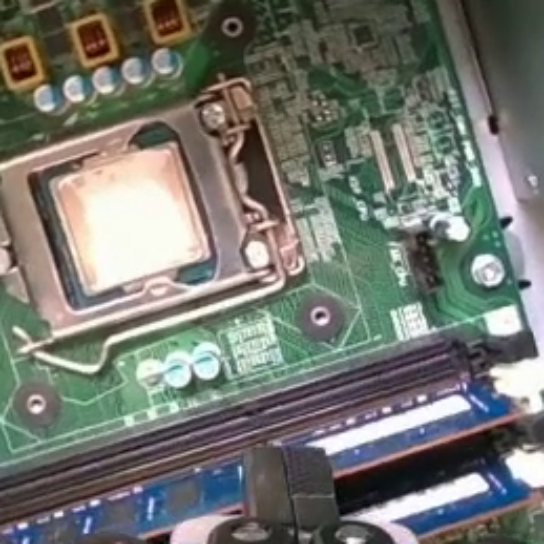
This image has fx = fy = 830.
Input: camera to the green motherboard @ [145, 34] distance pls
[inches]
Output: Roughly 8 in from the viewpoint.
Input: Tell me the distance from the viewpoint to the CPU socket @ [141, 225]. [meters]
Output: It's about 0.20 m away.
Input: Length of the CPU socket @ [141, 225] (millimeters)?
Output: 73 mm.
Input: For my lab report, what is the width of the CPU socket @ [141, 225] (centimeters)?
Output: Best guess: 5 cm.
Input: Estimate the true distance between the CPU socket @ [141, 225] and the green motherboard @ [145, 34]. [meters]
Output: Estimated: 0.05 m.
